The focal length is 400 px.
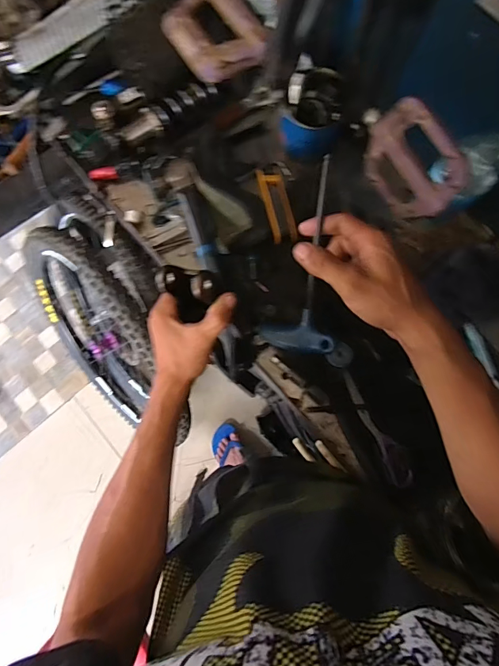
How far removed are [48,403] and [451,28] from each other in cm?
147.6

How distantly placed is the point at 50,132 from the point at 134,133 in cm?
15.3

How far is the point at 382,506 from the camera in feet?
1.766

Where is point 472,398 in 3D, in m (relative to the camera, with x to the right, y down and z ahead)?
(0.189, 0.054, 0.347)

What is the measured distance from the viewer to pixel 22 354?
142.9 centimetres

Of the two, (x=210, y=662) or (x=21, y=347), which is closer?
(x=210, y=662)

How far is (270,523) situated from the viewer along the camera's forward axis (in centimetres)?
37.9

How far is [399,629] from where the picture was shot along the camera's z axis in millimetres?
235

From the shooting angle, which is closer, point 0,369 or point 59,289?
point 59,289

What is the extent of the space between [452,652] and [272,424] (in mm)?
985

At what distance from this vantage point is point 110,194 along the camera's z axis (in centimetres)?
63.5

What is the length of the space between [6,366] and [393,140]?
1.506 metres

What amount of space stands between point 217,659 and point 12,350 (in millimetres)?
1483

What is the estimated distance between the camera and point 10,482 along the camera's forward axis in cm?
135.5

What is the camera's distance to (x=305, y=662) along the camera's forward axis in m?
0.214

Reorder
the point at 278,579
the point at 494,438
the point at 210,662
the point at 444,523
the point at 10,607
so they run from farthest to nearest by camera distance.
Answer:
the point at 10,607 > the point at 444,523 > the point at 494,438 > the point at 278,579 > the point at 210,662

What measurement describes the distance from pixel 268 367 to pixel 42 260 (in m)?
0.831

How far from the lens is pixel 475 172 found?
1.696 ft

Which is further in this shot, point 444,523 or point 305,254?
point 444,523

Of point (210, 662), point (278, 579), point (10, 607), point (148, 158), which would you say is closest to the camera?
point (210, 662)

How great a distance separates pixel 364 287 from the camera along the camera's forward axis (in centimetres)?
34.2

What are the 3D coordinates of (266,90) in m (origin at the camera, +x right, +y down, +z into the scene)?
(0.030, -0.431, 0.684)

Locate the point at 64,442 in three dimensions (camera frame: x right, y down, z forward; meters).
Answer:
(-0.647, 0.378, 1.380)
